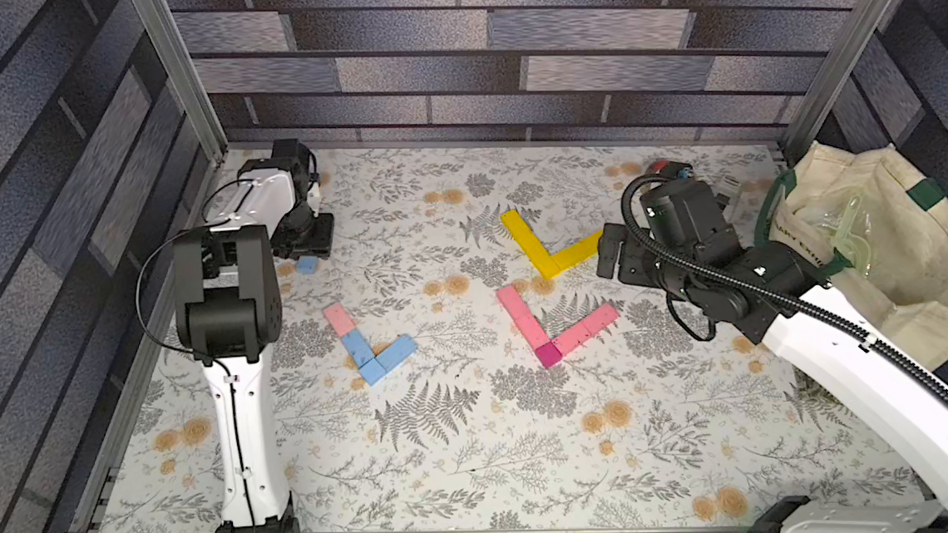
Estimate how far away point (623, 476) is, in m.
0.834
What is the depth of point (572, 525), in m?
0.797
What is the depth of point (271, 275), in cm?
64.7
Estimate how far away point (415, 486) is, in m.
0.824
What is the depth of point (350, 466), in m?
0.844
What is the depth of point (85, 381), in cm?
86.1
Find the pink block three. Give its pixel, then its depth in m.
(530, 326), 0.972 m
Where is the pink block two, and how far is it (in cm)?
(573, 338), 95.8 cm
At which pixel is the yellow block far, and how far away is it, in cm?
(519, 229), 110.2 cm
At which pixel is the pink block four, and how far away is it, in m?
(338, 316), 0.986 m
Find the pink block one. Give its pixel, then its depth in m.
(597, 321), 0.979 m
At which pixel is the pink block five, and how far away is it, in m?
(515, 305), 1.002 m
